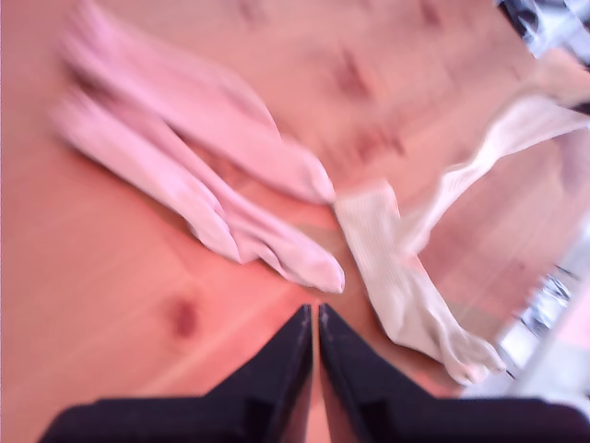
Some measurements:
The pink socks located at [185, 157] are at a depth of 0.400 meters.
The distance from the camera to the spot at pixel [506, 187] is 0.529 meters.
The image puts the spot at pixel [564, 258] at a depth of 0.503 meters.
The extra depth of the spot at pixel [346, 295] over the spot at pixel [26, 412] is 0.108 meters.
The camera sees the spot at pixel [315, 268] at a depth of 0.377 meters.
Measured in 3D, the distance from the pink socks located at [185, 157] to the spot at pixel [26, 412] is 0.239 meters.
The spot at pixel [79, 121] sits 0.398 meters from the camera.
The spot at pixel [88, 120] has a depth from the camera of 0.400 meters.
